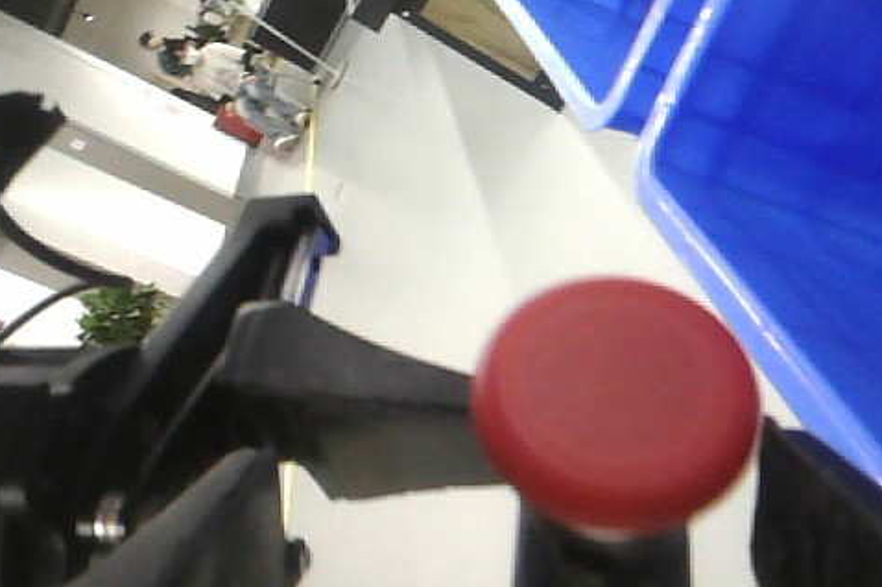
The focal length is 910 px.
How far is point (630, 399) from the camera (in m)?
0.119
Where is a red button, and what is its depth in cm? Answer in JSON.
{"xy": [619, 403], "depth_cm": 11.9}
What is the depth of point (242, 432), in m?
0.184
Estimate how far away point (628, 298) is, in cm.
13.0
